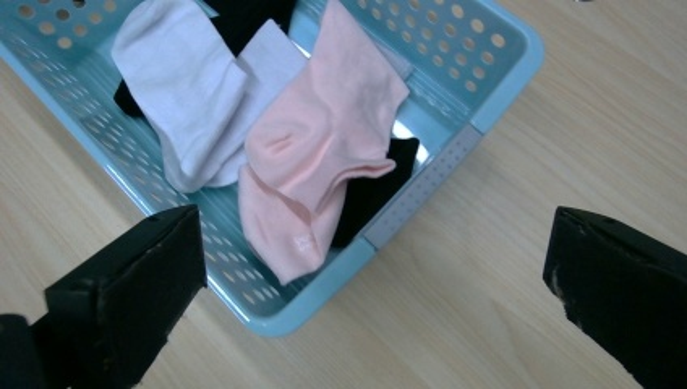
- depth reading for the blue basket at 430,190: 17.0 cm
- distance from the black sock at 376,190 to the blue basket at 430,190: 6.3 cm
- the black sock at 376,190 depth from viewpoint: 23.0 cm
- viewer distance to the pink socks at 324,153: 23.0 cm
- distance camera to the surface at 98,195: 26.5 cm
